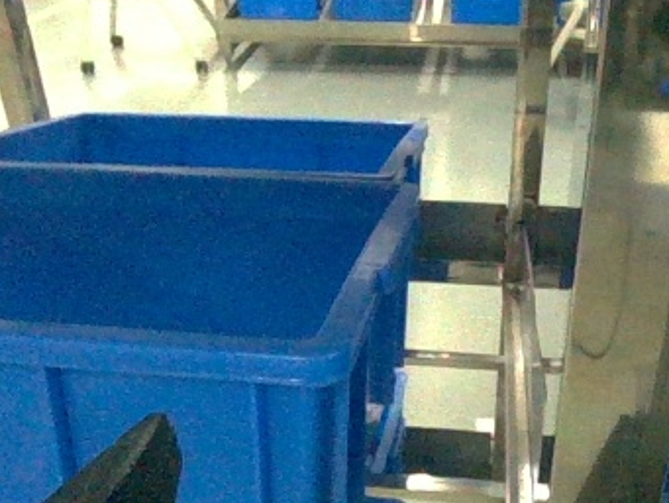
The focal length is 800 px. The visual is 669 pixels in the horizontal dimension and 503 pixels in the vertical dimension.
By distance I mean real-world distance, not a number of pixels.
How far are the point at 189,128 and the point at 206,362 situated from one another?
0.762 meters

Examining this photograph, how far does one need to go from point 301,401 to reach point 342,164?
685 millimetres

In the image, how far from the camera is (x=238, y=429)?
0.387 meters

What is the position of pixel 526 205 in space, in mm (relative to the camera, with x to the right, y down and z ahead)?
(252, -61, 1019)

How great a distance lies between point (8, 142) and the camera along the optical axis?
0.968 m

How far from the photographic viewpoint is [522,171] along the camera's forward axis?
0.994 m

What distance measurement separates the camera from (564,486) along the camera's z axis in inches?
10.13

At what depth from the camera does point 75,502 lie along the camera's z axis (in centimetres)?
8.3

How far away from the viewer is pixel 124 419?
15.80 inches

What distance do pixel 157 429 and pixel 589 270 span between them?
0.152 m

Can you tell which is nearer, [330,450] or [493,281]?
[330,450]

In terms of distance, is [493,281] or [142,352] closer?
[142,352]

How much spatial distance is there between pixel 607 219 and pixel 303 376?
0.181 metres

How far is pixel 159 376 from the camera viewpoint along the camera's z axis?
385mm

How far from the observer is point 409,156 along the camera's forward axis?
0.825 metres

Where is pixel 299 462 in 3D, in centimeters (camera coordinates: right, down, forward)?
(-1.6, 10.2, 38.6)

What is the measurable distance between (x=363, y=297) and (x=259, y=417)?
8.2cm

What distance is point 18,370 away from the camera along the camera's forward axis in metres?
0.400

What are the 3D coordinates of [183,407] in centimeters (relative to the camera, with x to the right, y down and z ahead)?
(-7.1, 7.5, 38.9)

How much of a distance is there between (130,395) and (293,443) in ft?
0.266
